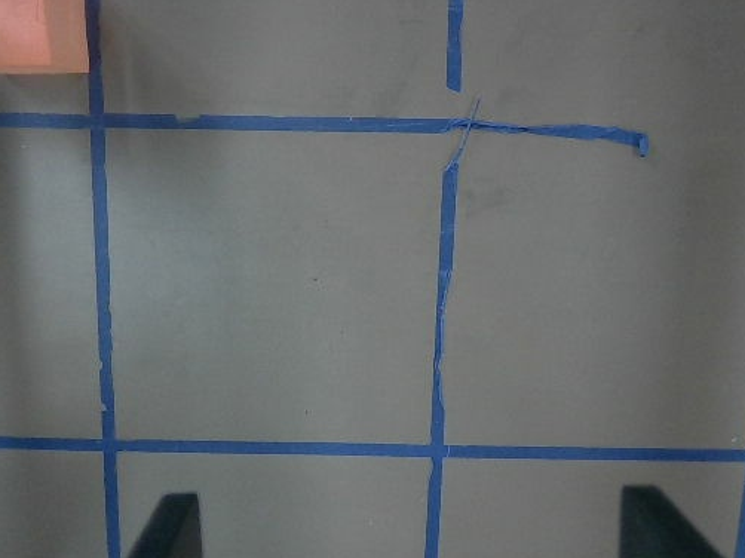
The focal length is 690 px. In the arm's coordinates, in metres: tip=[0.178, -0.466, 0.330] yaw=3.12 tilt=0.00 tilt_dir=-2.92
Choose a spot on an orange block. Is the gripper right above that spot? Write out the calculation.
Orange block: at (17, 18)
Going straight down, the gripper lands at: (374, 290)
Error right in the image ~ -0.207 m
Error up in the image ~ 0.177 m
Image right, in the arm's axes = (cos(yaw), sin(yaw)) = (cos(3.12), sin(3.12)) = (-1.000, 0.022)
Image up, in the arm's axes = (-sin(yaw), cos(yaw)) = (-0.022, -1.000)
Move = error right * image right + error up * image up = -0.207 * (-1.000, 0.022) + 0.177 * (-0.022, -1.000) = (0.203, -0.182) m
New position = tip + move = (0.178, -0.466) + (0.203, -0.182) = (0.381, -0.648) m
Length of the move = sqrt(0.203**2 + (-0.182)**2) = 0.273 m
Lined up (within 0.02 m)? 0.273 >= 0.02, so no
